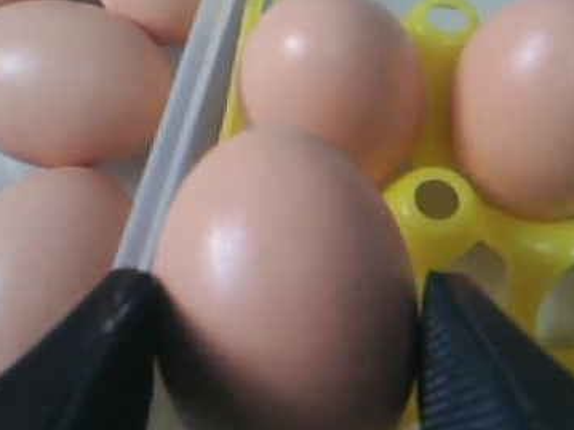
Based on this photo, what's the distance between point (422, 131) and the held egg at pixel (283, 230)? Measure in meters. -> Estimated: 0.074 meters.
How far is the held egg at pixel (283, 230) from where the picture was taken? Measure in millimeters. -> It's roughly 108 millimeters from the lens.
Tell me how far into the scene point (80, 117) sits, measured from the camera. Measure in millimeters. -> Estimated at 184 millimeters.
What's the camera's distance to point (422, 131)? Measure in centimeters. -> Around 17.2 centimeters.
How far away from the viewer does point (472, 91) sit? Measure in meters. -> Looks like 0.161 meters.
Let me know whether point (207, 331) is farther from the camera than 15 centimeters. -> No.
